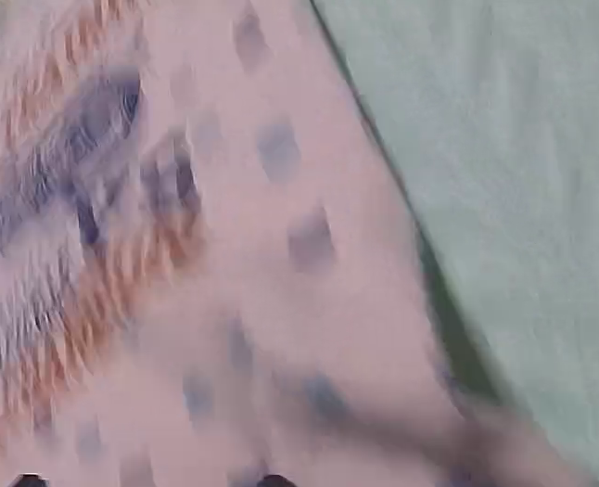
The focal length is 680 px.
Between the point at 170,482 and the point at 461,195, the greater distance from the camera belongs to the point at 170,482.
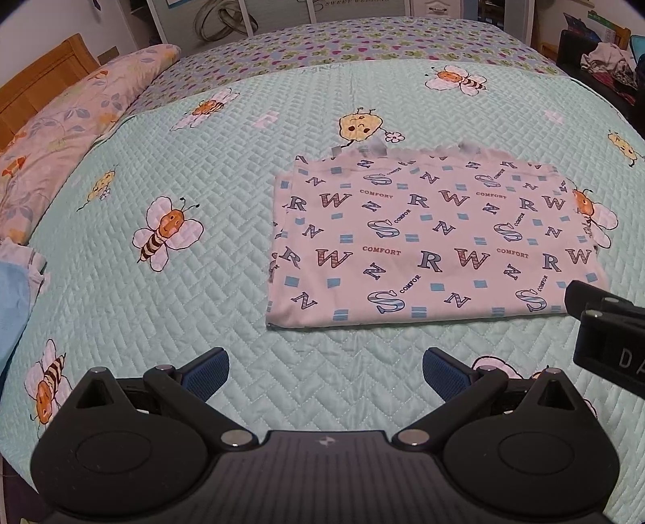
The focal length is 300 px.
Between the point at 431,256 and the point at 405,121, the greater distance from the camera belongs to the point at 405,121.
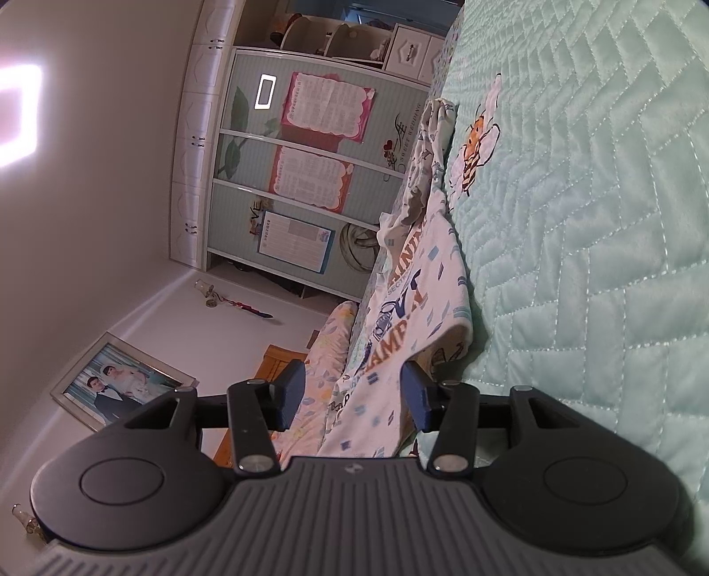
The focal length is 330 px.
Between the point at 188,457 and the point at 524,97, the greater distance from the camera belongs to the point at 524,97.
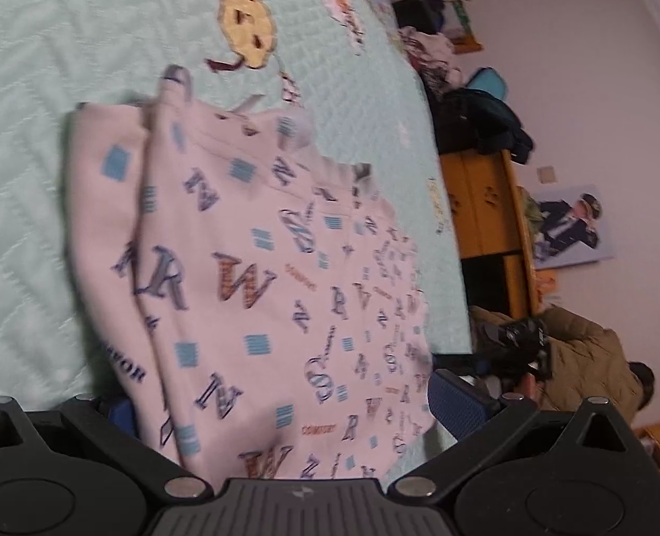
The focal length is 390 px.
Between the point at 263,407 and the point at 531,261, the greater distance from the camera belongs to the point at 531,261.
